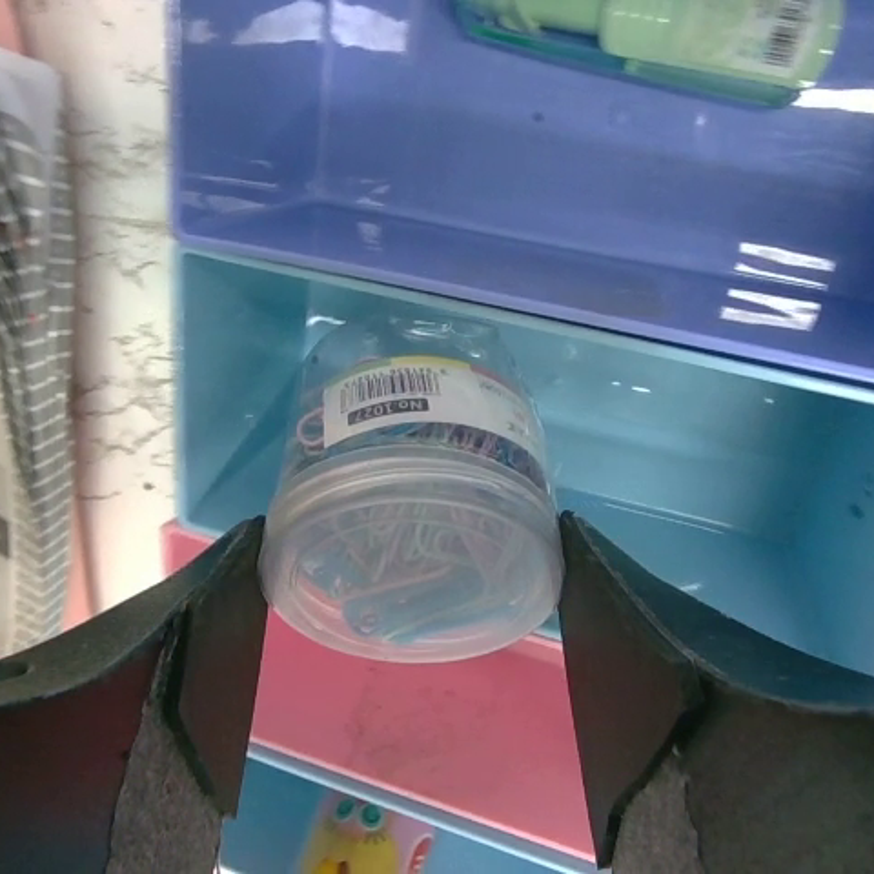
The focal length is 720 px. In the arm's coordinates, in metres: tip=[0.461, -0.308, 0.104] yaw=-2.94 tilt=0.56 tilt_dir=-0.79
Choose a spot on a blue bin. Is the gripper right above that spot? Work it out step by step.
Blue bin: at (811, 235)
Spot straight below the gripper: (415, 528)
Gap right in the image ~ 0.076 m
Gap up in the image ~ 0.051 m
Image right, in the arm's axes = (cos(yaw), sin(yaw)) = (cos(-2.94), sin(-2.94)) = (-0.980, -0.200)
Image up, in the arm's axes = (-sin(yaw), cos(yaw)) = (0.200, -0.980)
Move = gap right * image right + gap up * image up = 0.076 * (-0.980, -0.200) + 0.051 * (0.200, -0.980) = (-0.064, -0.065) m
Target = tip + move = (0.461, -0.308) + (-0.064, -0.065) = (0.397, -0.373) m
Length of the move = sqrt((-0.064)**2 + (-0.065)**2) = 0.091 m
Lined up (within 0.02 m)? 0.091 >= 0.02, so no
